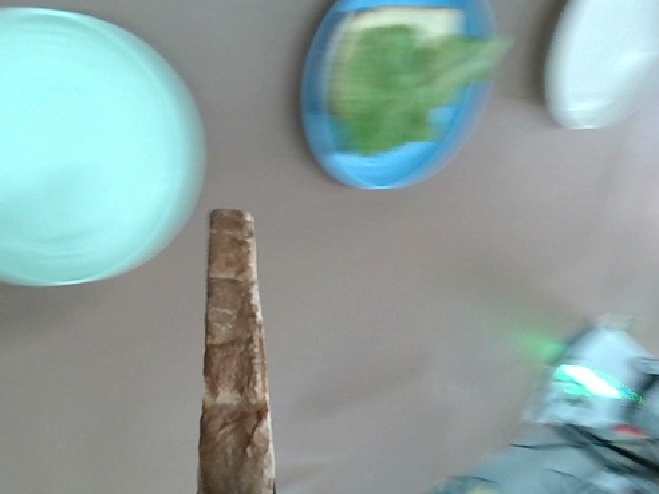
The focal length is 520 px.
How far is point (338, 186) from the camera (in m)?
0.546
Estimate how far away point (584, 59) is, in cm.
62.1
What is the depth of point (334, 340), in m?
0.666
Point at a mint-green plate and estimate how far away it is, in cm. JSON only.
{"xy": [38, 142], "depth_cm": 38.0}
